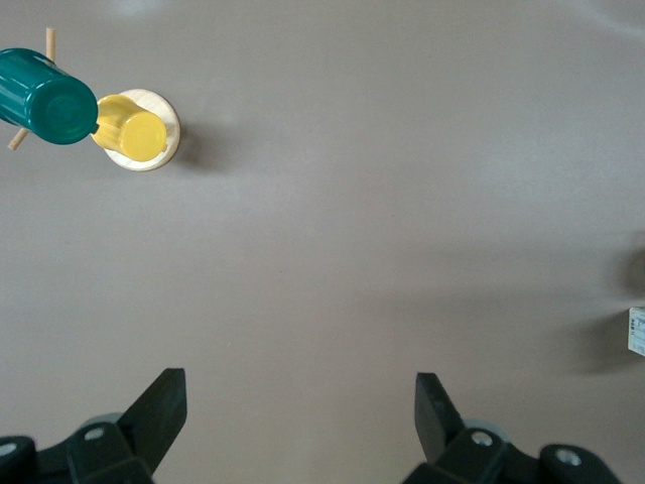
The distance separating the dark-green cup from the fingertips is 0.370m.
